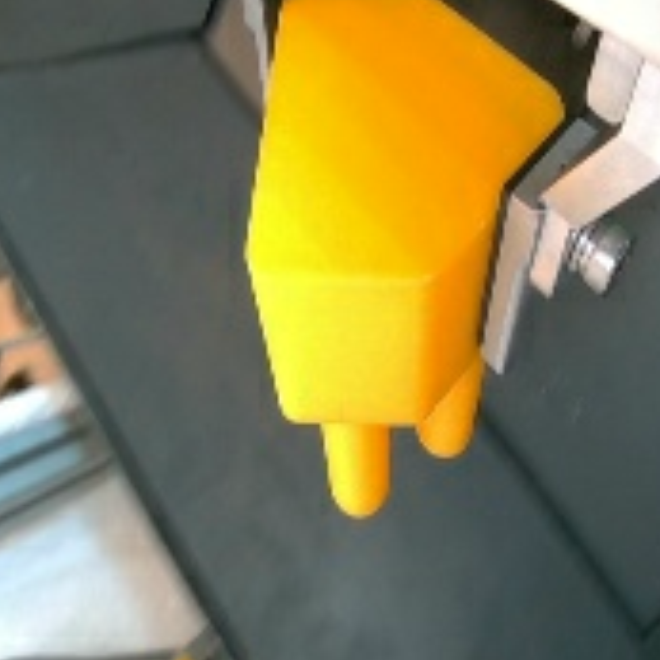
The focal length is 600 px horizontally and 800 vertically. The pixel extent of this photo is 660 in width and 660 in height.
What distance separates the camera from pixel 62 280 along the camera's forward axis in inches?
18.66

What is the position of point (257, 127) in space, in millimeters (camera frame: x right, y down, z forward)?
(-60, -127, 502)

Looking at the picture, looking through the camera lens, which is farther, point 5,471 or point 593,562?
point 5,471

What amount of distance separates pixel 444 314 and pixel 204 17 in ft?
1.549

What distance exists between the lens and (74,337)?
0.460 m

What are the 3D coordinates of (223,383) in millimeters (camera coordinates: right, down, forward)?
(-77, 29, 443)

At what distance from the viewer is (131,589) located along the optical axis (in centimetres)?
48.2

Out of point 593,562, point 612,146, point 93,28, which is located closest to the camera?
point 612,146

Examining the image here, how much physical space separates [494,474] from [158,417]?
24.2 cm

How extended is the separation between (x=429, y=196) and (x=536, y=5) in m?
0.303

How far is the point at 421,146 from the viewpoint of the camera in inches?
4.51

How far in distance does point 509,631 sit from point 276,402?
0.650 feet

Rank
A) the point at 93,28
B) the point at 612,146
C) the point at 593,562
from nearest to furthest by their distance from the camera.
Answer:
the point at 612,146 < the point at 593,562 < the point at 93,28

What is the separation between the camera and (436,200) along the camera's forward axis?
0.109 metres

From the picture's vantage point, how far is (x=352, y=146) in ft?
0.379

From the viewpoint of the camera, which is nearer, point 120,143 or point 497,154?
point 497,154

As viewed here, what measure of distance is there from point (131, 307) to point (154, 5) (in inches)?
7.83

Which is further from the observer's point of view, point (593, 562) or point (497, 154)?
point (593, 562)

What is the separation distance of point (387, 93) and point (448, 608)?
327 millimetres

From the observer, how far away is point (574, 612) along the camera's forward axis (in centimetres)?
38.3

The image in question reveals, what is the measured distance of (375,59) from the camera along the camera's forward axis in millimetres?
126

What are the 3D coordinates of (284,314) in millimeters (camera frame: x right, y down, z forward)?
(-8, -2, 110)

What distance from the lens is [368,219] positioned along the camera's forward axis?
107 millimetres
